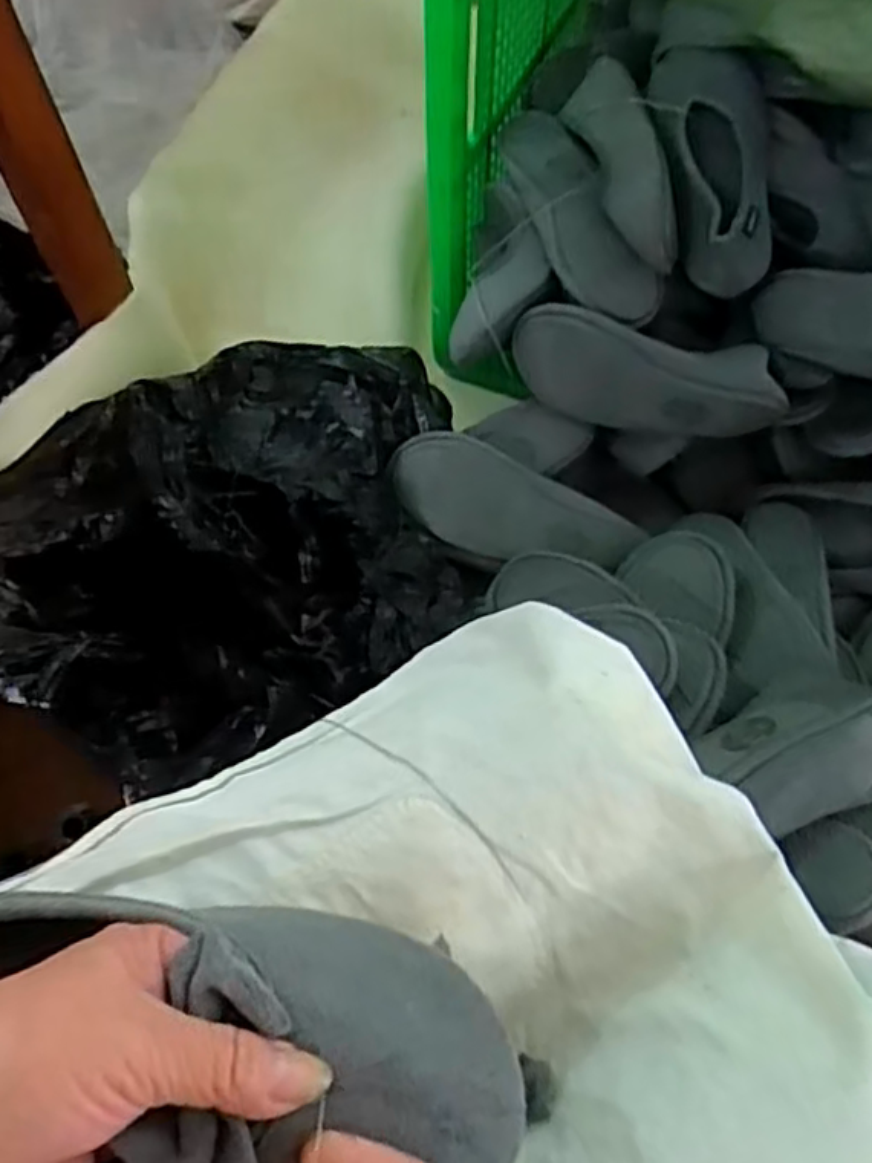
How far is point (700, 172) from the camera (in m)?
0.776
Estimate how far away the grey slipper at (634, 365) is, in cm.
81.2
